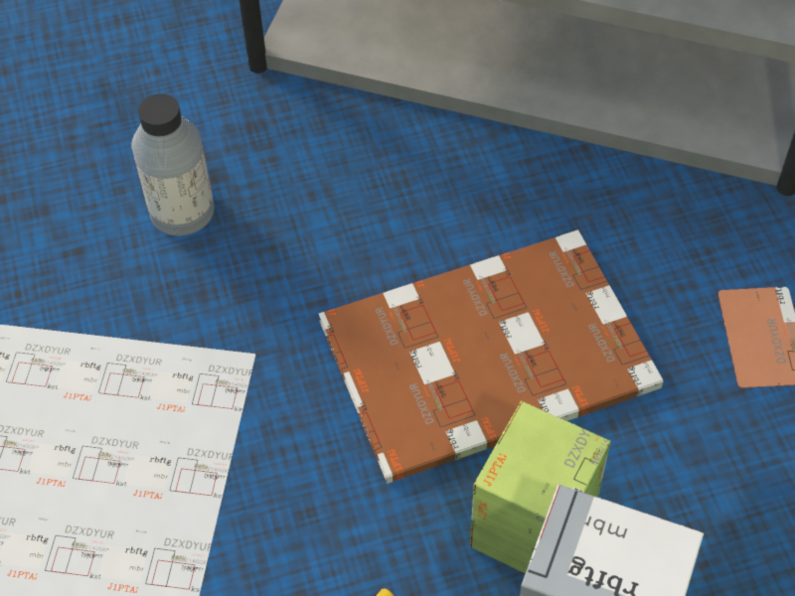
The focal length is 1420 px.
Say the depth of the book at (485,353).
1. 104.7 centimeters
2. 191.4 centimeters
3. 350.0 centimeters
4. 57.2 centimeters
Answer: 1
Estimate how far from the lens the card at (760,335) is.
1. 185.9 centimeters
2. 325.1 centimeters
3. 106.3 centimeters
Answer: 3
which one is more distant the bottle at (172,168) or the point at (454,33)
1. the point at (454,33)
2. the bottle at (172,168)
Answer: 1
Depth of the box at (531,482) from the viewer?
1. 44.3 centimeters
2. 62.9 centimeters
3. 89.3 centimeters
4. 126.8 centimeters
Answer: 3
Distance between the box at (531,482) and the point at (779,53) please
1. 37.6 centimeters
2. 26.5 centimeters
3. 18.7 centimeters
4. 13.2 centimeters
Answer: 1
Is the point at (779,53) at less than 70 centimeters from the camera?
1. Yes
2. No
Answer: 2
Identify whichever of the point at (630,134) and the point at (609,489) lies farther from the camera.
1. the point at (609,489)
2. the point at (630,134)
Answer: 2
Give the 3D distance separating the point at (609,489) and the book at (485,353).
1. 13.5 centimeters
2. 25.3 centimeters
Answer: 1
